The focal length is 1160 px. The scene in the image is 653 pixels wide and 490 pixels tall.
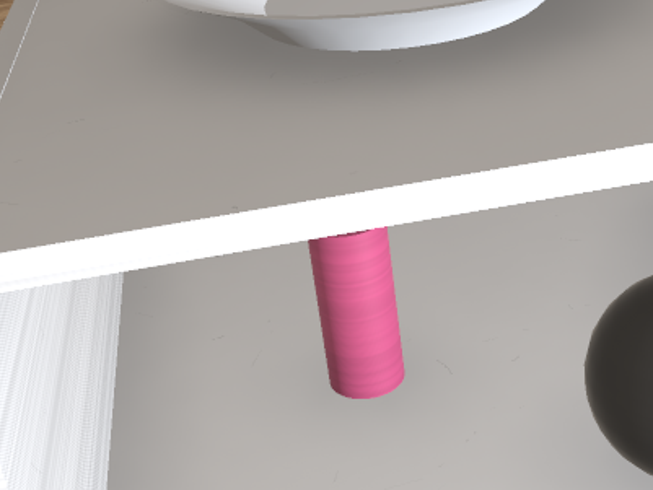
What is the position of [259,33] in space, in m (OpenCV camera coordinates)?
(-0.021, -0.066, 0.362)

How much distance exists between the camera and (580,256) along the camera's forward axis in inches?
19.59

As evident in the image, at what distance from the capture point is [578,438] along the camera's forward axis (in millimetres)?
389

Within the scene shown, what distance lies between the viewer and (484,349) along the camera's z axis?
445 millimetres

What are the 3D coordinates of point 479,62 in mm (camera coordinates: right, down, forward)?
(41, -49, 313)

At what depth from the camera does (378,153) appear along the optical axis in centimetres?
26.7

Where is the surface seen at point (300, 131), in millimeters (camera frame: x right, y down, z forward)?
(-6, -28, 286)

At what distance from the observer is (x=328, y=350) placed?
42.5 cm

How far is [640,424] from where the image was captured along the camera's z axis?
1.097 ft

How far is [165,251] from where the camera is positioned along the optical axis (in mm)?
251

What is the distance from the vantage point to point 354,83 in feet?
1.020

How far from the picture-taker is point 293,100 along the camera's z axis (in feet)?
1.003
